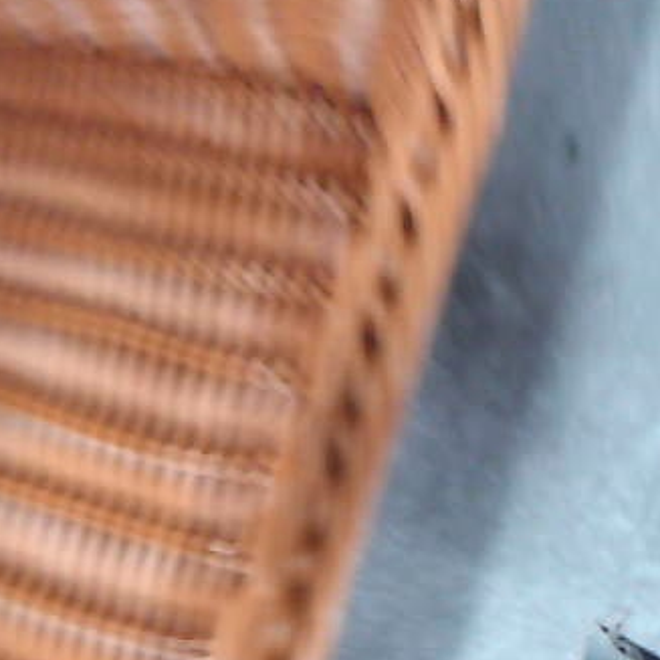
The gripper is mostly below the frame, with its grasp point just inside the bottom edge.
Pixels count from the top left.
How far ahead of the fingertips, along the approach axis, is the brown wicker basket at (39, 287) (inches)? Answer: about 4.5 inches
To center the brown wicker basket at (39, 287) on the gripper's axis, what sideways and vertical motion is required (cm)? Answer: 6.2 centimetres to the left, 3.2 centimetres up
